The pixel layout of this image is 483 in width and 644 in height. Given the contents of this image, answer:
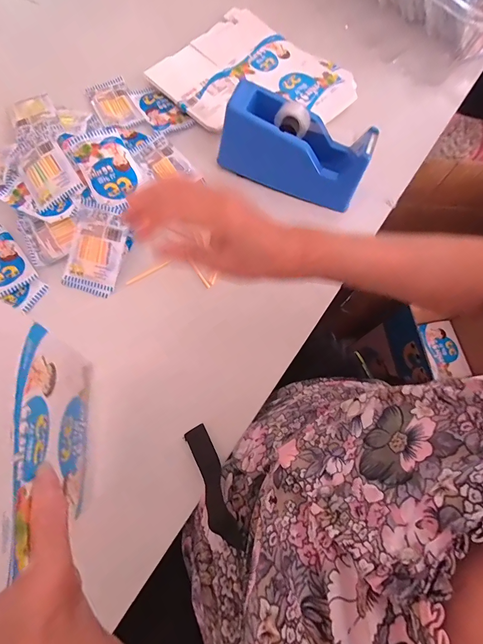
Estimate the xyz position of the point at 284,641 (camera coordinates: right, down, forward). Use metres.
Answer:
(0.025, 0.186, 0.193)

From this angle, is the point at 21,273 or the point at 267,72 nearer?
the point at 21,273

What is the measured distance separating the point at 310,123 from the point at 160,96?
26.0 centimetres

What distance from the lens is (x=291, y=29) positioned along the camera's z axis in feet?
2.132

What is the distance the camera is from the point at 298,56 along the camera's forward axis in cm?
57.2

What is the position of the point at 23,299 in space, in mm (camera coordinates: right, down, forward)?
(-267, -28, 407)

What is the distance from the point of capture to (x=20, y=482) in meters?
0.191

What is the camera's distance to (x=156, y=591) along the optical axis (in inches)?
15.27

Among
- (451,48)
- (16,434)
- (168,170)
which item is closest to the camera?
(16,434)

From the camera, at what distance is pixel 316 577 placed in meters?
0.207

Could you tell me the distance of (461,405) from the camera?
0.727 feet

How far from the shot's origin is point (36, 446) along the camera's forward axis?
215mm

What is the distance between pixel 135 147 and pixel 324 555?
534 millimetres

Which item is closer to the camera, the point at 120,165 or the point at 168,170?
the point at 120,165

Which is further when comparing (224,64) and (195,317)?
(224,64)

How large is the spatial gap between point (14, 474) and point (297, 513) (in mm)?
189

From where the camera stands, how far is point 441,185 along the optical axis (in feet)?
3.189

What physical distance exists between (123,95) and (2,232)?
0.947ft

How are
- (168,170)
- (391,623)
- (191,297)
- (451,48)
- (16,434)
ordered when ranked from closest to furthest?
1. (391,623)
2. (16,434)
3. (191,297)
4. (168,170)
5. (451,48)

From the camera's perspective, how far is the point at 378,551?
18.5cm

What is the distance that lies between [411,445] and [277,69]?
615 mm

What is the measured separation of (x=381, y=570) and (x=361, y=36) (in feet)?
2.655

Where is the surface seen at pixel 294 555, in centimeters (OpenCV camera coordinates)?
(3.5, 15.4, 21.9)
